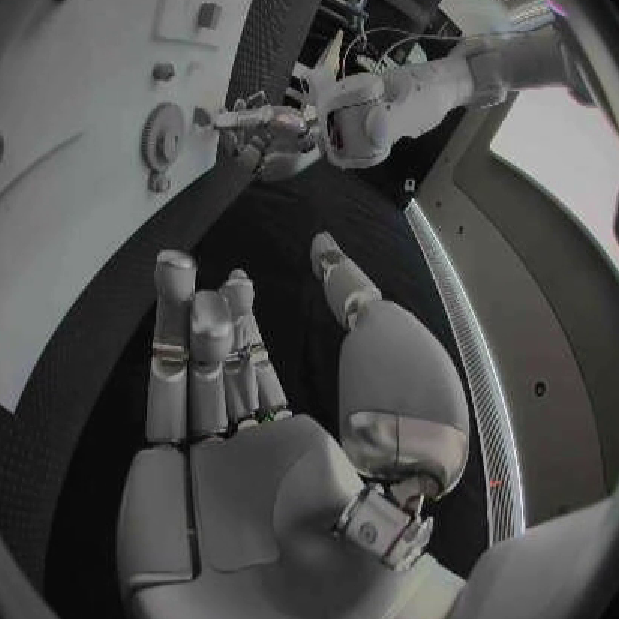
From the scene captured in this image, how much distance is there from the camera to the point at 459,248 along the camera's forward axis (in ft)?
5.41

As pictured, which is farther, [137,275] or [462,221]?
[462,221]

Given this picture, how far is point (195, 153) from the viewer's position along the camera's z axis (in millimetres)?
222

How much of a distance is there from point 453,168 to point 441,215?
20.59 inches

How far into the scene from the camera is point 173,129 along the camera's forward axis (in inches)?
5.48

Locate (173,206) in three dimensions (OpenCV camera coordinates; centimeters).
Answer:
(-19.8, -12.1, 23.7)

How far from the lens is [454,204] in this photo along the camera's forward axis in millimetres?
1787

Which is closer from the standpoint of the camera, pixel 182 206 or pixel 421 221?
pixel 182 206

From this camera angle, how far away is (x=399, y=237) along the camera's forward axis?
6.209 feet

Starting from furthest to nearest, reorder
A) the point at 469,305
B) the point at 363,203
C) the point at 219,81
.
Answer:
the point at 363,203 → the point at 469,305 → the point at 219,81

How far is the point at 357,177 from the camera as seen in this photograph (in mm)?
2346

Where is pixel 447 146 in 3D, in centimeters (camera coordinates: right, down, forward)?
(185.9, -168.2, 198.1)

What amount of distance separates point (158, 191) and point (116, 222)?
5.4 cm

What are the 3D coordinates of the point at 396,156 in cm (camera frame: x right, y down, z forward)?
(113.8, -154.0, 216.8)

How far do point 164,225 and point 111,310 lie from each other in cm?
12.2

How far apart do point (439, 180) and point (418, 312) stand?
1769 mm

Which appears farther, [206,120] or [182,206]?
[182,206]

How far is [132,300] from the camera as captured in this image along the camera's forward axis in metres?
0.21

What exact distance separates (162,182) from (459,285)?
6.575 ft

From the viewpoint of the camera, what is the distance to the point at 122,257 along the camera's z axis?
16.4cm

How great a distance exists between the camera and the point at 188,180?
9.15 inches

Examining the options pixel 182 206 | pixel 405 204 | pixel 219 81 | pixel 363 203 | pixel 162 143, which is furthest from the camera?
pixel 405 204

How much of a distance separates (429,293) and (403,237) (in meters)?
0.63
